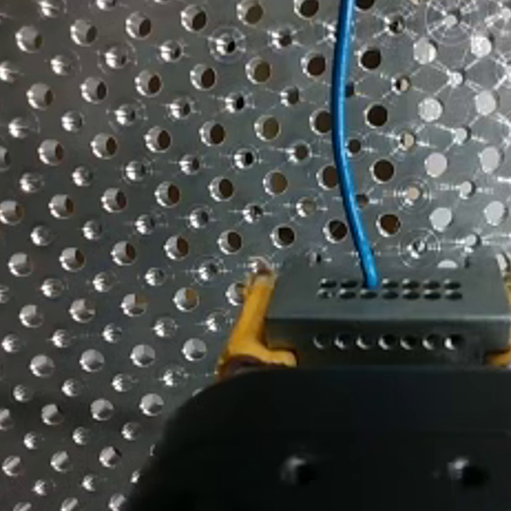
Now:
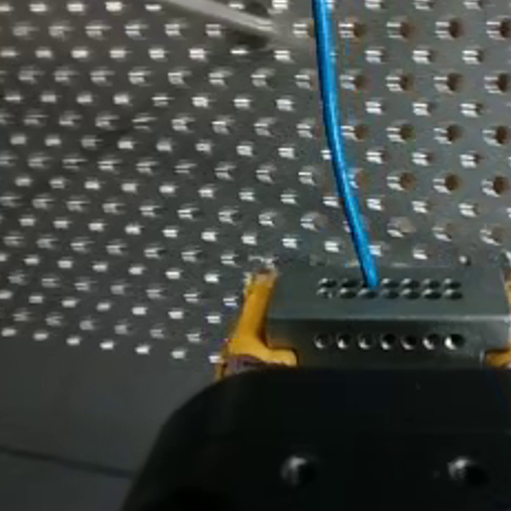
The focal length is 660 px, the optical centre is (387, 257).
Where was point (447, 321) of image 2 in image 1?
moved
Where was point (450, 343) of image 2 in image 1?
moved
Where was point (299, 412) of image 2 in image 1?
on the gripper
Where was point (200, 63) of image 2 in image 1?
out of view
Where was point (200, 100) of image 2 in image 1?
out of view
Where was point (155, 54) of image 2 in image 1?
out of view
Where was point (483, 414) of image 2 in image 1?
on the gripper
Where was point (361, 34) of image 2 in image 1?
out of view
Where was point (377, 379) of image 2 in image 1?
on the gripper
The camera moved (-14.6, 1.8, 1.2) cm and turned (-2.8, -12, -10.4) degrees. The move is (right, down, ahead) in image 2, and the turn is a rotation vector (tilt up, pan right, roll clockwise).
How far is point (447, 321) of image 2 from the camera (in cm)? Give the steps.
Same point in image 1: it moved, so can't triangulate
Depth ≈ 11.2 cm
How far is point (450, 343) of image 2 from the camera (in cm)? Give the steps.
Same point in image 1: it moved, so can't triangulate
Depth ≈ 11.4 cm
